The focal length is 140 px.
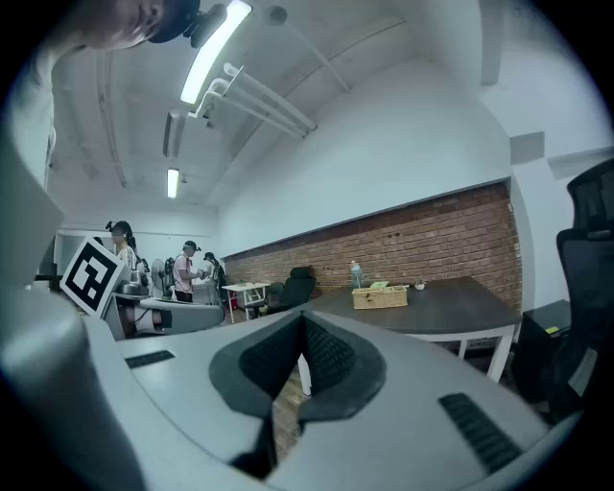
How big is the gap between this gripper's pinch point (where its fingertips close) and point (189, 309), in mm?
121

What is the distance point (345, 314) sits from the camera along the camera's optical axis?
0.76 m

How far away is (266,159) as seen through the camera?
7.956 feet

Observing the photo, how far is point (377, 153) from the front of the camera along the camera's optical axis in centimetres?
116.3

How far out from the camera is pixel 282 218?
205.2 cm

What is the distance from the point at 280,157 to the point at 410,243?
2178 mm

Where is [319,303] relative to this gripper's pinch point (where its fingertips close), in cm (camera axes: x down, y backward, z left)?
(40.6, -93.2, -10.7)

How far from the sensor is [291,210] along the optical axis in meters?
1.93

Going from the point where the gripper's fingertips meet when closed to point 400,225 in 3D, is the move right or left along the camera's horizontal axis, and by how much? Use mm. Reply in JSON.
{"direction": "right", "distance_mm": 856}

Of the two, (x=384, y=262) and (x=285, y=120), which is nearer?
(x=384, y=262)

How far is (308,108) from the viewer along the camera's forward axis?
5.366 feet

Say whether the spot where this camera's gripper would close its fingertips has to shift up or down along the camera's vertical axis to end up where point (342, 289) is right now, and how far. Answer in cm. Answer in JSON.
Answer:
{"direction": "down", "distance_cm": 42.1}

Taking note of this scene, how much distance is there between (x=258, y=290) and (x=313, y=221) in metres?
1.58

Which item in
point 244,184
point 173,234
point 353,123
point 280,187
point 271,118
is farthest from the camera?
point 173,234

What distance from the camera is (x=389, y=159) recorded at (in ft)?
3.60

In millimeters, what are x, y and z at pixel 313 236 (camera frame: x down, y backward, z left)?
(-81, -1851, -85)

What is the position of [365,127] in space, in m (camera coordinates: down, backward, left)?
(-1.217, -1.221, -0.614)

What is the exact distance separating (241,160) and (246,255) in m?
2.04

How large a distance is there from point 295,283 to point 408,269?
1250mm

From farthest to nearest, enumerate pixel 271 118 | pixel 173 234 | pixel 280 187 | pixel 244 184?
pixel 173 234 → pixel 244 184 → pixel 280 187 → pixel 271 118

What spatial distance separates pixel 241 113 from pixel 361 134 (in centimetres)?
177.5

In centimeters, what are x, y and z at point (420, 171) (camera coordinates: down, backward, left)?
(-58.3, -92.7, -92.9)

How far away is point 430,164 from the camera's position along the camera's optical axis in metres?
0.87

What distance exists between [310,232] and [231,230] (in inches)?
98.38

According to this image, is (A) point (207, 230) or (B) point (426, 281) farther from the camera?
(A) point (207, 230)

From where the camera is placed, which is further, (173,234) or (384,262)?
(173,234)

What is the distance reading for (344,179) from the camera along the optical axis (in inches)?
55.16
